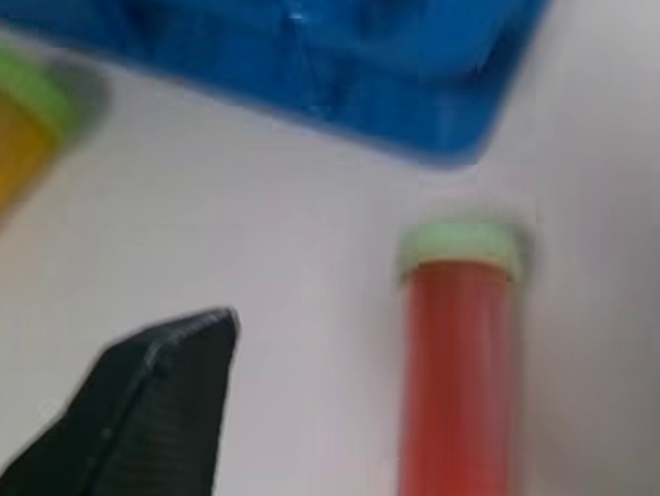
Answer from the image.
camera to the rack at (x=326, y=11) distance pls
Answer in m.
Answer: 0.215 meters
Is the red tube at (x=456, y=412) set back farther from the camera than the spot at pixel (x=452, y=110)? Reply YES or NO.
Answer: NO
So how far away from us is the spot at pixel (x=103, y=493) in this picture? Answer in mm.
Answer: 65 millimeters
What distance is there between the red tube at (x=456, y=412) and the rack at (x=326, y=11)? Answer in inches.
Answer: 4.7 inches
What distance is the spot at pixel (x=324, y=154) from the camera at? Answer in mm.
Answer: 237 millimeters
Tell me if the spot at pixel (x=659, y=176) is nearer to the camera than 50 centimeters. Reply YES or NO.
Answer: YES
